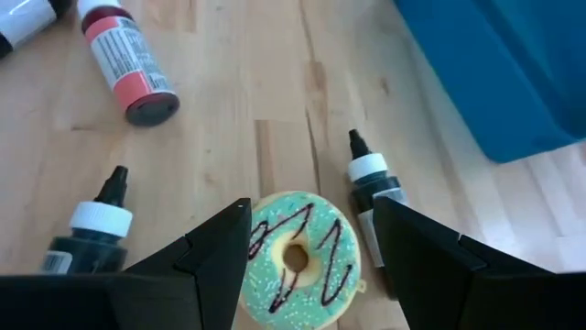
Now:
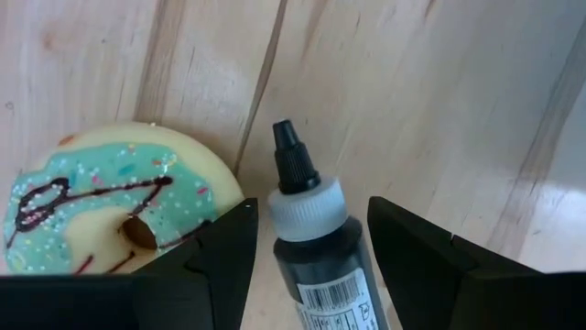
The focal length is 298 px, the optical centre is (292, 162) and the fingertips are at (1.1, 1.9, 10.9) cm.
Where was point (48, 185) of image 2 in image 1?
[258, 227]
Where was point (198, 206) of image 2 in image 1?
[330, 212]
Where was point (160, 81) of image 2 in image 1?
[269, 179]
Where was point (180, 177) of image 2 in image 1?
[316, 201]
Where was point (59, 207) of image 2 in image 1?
[266, 237]
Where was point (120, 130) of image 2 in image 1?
[277, 193]
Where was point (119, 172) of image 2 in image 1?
[289, 208]
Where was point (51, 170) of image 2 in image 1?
[257, 219]
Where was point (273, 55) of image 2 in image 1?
[316, 157]
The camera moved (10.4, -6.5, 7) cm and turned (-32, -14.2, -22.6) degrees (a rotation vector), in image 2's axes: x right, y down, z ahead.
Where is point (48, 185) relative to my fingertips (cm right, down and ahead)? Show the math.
Same point in image 1: (258, 227)
Lens distortion: small
Corrected for the turn = (258, 227) rotated by (32, 14.2, 22.6) degrees = (344, 55)
Parallax in x = 344 - 48 = 296 px
Pixels from centre = 344 - 292 = 52 px
Depth = (focal length * move right - pixels from centre * move ahead) / parallax = (298 * 10.4 - 52 * 7) / 296 = (3099.2 - 364) / 296 = 2735.2 / 296 = 9.2 cm
Right of the camera = (x - centre x) * depth / focal length = (48 - 292) * 9.2 / 298 = -7.5 cm
Down from the camera = (y - centre y) * depth / focal length = (185 - 162) * 9.2 / 298 = 0.7 cm
Offset = (right, down, depth) - fingertips = (-7.5, 0.7, 9.2) - (1.1, 1.9, 10.9) = (-8.6, -1.2, -1.7) cm
If I closed now, would that point be between the fingertips? no
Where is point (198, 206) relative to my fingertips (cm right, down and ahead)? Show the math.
Same point in image 1: (330, 212)
Lens distortion: small
Corrected for the turn = (330, 212) rotated by (32, 14.2, 22.6) degrees = (423, 70)
Parallax in x = 423 - 198 = 225 px
Pixels from centre = 423 - 292 = 131 px
Depth = (focal length * move right - pixels from centre * move ahead) / parallax = (298 * 10.4 - 131 * 7) / 225 = (3099.2 - 917) / 225 = 2182.2 / 225 = 9.7 cm
Right of the camera = (x - centre x) * depth / focal length = (198 - 292) * 9.7 / 298 = -3.1 cm
Down from the camera = (y - centre y) * depth / focal length = (206 - 162) * 9.7 / 298 = 1.4 cm
Offset = (right, down, depth) - fingertips = (-3.1, 1.4, 9.7) - (1.1, 1.9, 10.9) = (-4.2, -0.5, -1.2) cm
If I closed now, would that point be between the fingertips? maybe
